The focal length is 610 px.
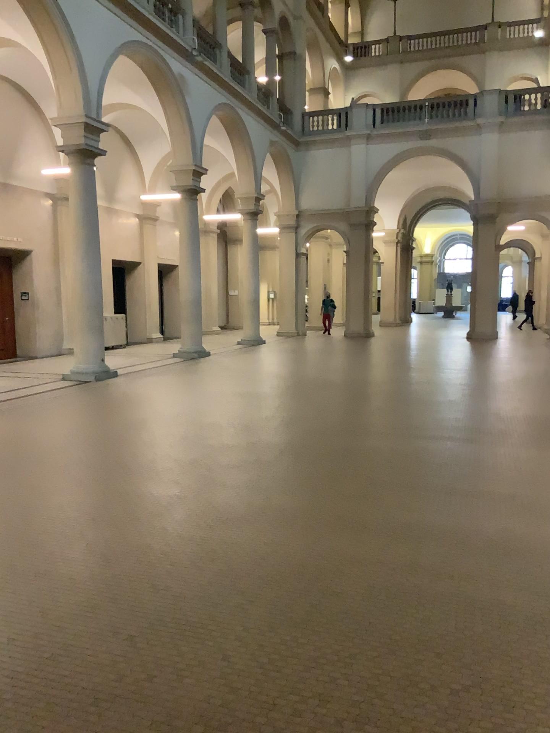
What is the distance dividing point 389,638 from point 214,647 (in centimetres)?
79

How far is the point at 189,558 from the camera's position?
3.56 metres

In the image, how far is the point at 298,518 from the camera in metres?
4.20

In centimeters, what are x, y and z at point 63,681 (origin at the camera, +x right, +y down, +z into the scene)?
(-85, 130, 244)

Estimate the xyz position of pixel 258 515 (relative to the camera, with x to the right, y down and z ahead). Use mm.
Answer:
(-112, 1095, 4246)

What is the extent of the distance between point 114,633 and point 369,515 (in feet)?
6.65

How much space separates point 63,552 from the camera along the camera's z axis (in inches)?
144

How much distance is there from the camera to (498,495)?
4.60m

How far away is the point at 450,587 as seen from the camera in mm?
3219

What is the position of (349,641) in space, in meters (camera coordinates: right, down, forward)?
(0.34, 1.27, 2.73)

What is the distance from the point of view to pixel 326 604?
10.0 feet

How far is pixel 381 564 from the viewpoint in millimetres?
3502

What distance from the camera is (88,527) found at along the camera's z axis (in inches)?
159

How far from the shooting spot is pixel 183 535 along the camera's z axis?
389cm

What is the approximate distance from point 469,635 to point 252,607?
103cm
